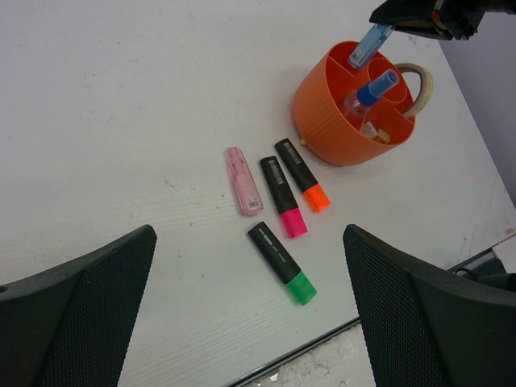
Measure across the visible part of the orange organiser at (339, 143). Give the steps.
True size ≈ 13.7 cm
Edge pixels: (326, 55), (376, 156)
Size in the image = √((376 - 326)² + (156 - 55)²) = 113 px
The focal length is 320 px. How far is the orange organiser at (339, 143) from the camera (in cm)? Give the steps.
Distance = focal length · true size / size in the image = 320 · 13.7 / 113 = 38.8 cm
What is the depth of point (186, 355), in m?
0.298
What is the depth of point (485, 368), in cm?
6.1
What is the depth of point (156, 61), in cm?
37.8
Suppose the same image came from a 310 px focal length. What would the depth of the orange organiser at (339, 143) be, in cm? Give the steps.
Distance = focal length · true size / size in the image = 310 · 13.7 / 113 = 37.6 cm
